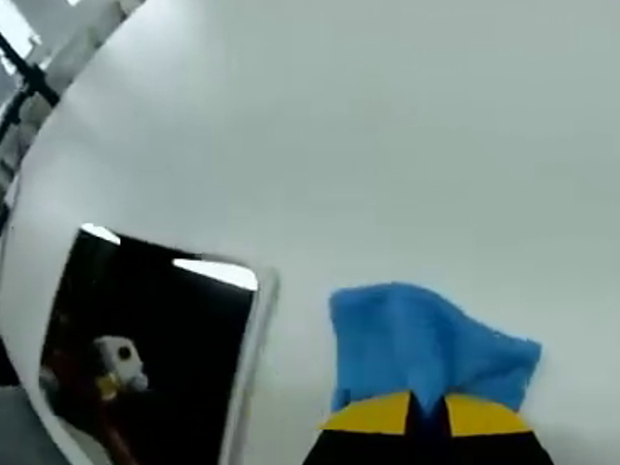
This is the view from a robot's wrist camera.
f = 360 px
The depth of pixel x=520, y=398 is 9.7 centimetres.
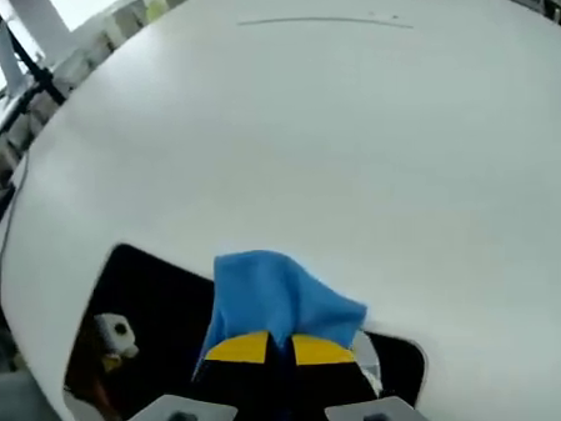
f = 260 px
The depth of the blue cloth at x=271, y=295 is 11.3 centimetres.
